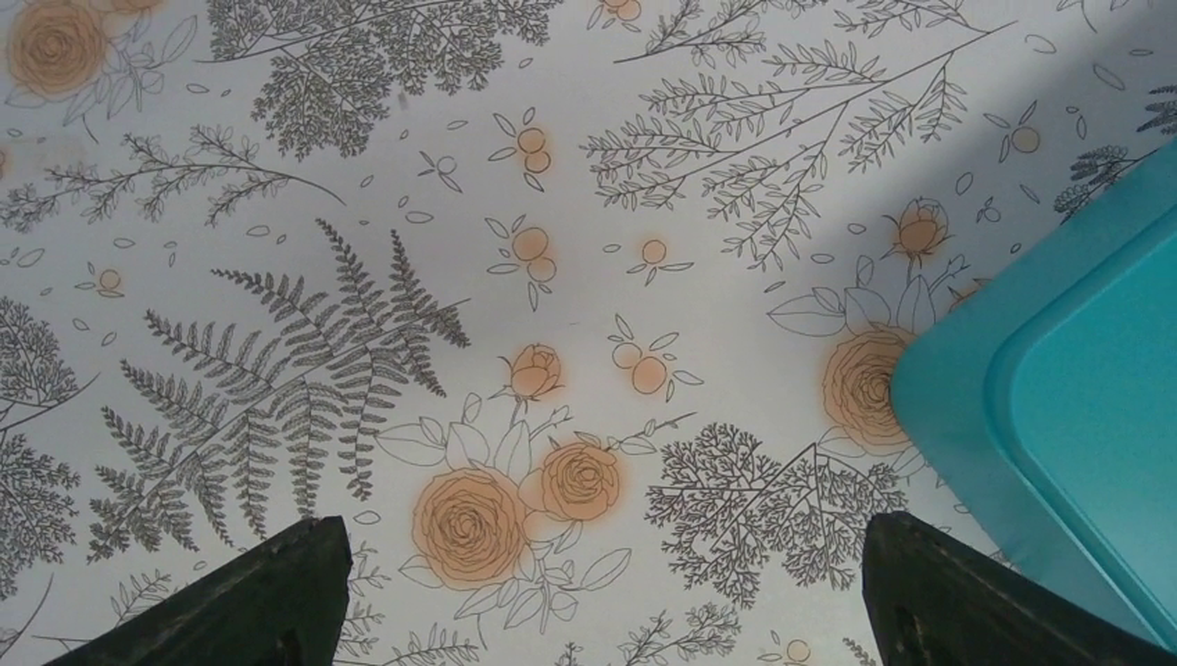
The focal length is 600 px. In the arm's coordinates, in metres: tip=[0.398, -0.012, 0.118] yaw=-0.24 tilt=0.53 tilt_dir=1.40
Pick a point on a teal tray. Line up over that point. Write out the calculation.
Teal tray: at (1036, 382)
Where the gripper would land: (616, 462)
Error right in the image ≈ 0.102 m
Error up in the image ≈ 0.026 m
Image right, in the arm's axes = (cos(yaw), sin(yaw)) = (cos(-0.24), sin(-0.24)) = (0.971, -0.238)
Image up, in the arm's axes = (-sin(yaw), cos(yaw)) = (0.238, 0.971)
Move = error right · image right + error up · image up = 0.102 · (0.971, -0.238) + 0.026 · (0.238, 0.971) = (0.105, 0.001) m
Target = tip + move = (0.398, -0.012) + (0.105, 0.001) = (0.503, -0.011) m
Distance to move = √(0.105² + 0.001²) = 0.105 m
Lined up to begin with (within 0.02 m)? 0.105 ≥ 0.02, so no
